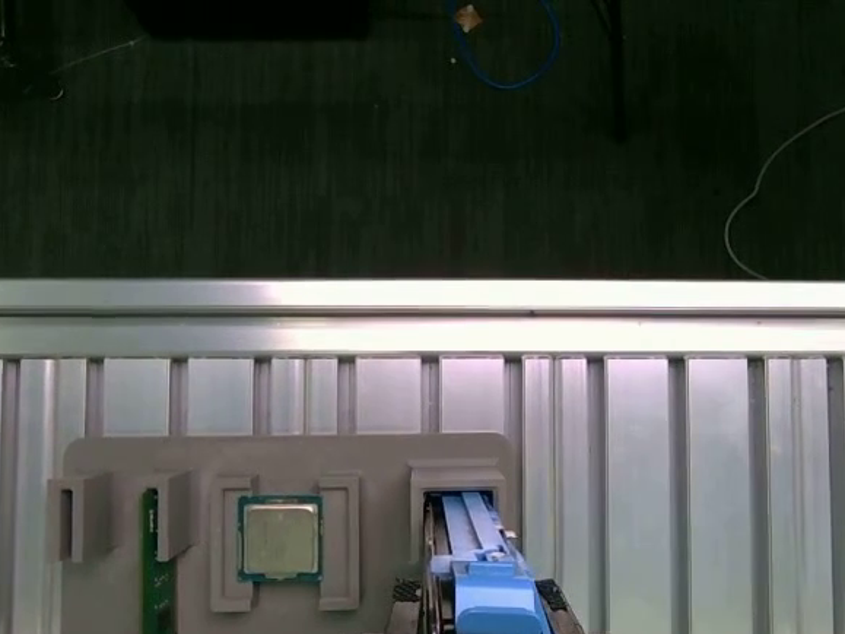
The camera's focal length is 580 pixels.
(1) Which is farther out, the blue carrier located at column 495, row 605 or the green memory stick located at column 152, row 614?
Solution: green memory stick
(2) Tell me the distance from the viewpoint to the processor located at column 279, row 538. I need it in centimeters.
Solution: 24.8
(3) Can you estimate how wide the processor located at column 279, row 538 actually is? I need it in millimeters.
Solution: 36
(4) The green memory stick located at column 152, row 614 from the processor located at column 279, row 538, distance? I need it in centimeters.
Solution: 6.0
